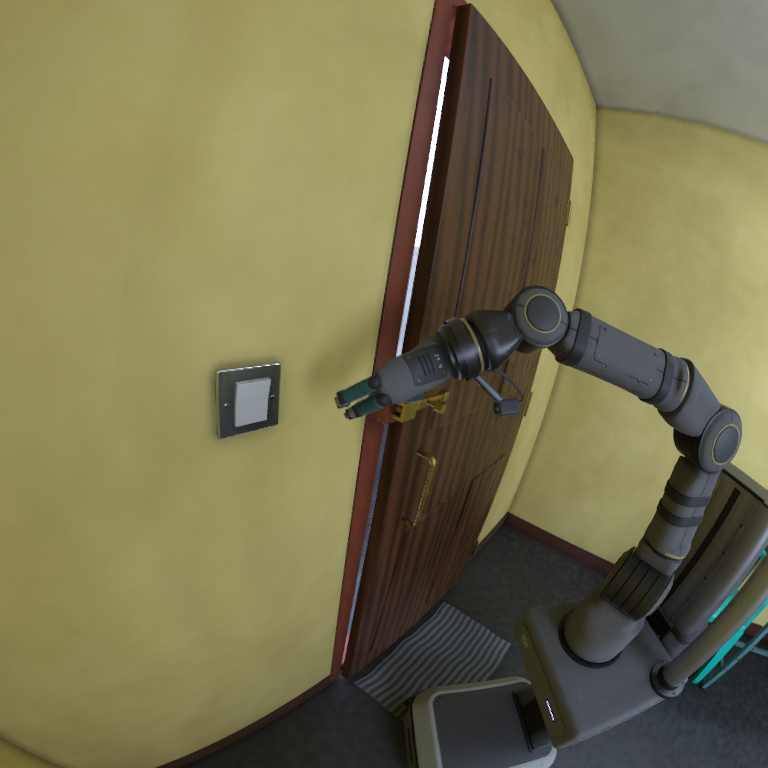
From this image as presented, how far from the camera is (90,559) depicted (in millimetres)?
261

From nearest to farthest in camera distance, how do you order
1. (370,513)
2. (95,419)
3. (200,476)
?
(95,419), (200,476), (370,513)

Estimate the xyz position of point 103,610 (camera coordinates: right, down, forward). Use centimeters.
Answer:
(-38.4, 31.0, 27.6)

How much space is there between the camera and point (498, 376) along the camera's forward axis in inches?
34.49

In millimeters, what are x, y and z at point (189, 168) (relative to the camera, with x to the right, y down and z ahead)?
(-185, -205, 241)

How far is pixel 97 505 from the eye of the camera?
264mm

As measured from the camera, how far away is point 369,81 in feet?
1.094

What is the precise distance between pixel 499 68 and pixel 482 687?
1.709 meters

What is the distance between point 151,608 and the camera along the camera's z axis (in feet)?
1.113

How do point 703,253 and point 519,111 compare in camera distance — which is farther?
point 703,253

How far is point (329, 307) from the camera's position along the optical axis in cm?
43.7

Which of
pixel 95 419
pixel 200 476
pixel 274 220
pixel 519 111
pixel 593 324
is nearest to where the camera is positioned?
pixel 95 419

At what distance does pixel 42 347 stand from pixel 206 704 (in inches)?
33.79

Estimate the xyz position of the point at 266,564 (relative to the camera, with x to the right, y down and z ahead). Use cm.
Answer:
(-20.0, 30.8, 50.1)

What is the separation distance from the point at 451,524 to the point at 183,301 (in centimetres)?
100.3

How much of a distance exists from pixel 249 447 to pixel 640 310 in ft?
5.972

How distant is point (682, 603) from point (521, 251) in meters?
0.859

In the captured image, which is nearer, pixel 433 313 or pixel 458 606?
pixel 433 313

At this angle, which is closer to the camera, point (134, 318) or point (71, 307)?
point (71, 307)

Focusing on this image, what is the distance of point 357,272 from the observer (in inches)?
17.80

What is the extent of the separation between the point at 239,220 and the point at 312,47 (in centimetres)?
24.6

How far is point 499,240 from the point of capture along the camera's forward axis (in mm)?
633

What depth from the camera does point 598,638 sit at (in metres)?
0.364
